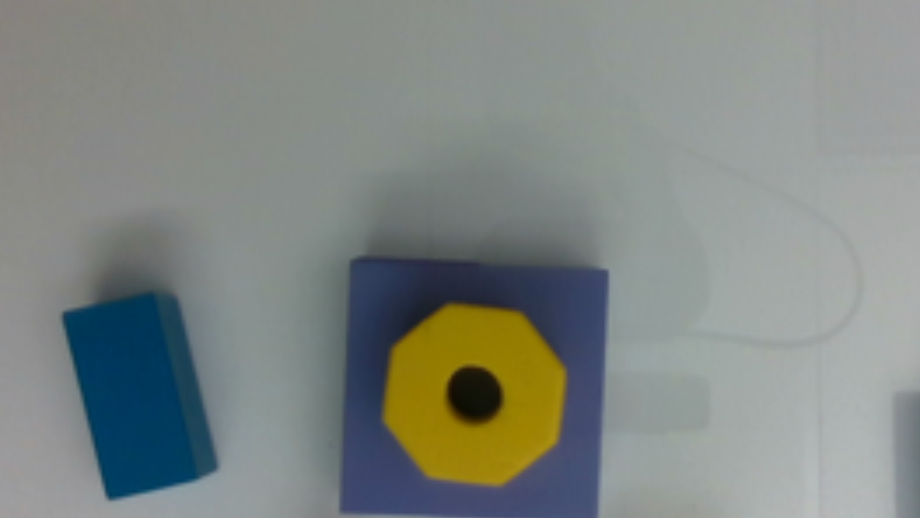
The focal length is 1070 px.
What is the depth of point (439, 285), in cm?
33.2
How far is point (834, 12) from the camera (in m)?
0.36
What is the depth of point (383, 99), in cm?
36.0
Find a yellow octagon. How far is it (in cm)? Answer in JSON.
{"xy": [477, 386], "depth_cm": 32.1}
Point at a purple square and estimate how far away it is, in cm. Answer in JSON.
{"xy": [393, 295], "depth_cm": 33.2}
